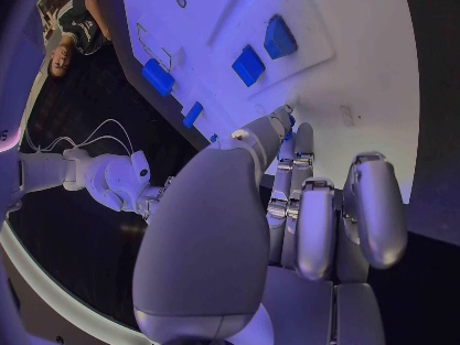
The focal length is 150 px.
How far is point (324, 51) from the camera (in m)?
0.079
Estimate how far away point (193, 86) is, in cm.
21.6
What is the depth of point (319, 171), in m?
0.206
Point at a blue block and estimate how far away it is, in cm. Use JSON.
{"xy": [249, 66], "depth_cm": 10.8}
